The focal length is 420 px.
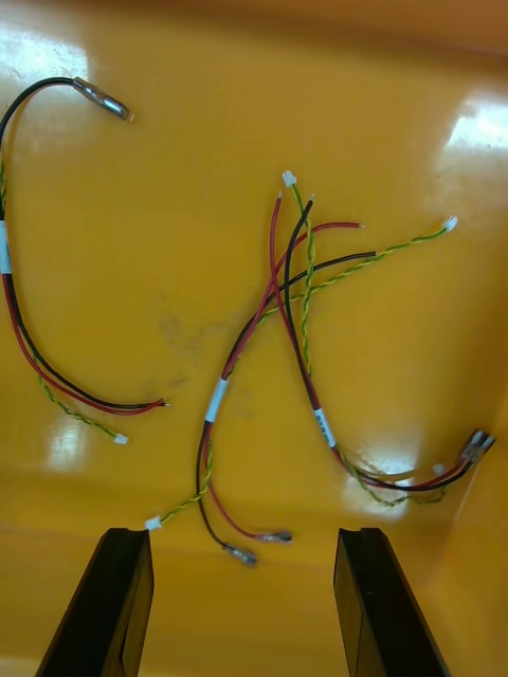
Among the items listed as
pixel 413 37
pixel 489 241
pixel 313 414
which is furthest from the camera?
pixel 313 414

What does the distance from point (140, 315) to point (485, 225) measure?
0.516 ft

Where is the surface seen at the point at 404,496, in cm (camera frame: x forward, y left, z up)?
(22.7, -8.7, -8.7)

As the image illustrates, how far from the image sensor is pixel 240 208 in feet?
0.58

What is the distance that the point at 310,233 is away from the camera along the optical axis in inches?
6.86

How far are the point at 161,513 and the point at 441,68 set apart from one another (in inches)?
9.78

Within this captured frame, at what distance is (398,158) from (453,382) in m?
0.11

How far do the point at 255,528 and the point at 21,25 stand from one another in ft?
0.84

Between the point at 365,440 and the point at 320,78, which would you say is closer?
the point at 320,78

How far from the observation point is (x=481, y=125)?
165mm

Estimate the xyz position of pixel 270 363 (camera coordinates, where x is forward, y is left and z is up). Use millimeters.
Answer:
(201, -12, -12)

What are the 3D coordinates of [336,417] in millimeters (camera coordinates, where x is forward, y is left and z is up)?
(211, -46, -40)

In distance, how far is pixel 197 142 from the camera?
16.8 centimetres

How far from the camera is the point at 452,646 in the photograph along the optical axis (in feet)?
0.72

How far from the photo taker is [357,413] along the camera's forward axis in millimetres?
210

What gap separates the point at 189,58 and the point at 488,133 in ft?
0.40

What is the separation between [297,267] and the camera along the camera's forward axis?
0.18m

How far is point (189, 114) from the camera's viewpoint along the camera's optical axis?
16.5cm

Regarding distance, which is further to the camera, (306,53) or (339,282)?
(339,282)

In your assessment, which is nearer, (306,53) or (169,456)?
(306,53)

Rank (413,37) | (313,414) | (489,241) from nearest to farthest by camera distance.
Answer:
(413,37) → (489,241) → (313,414)

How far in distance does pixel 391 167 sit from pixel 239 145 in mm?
63

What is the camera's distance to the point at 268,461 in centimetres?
22.1
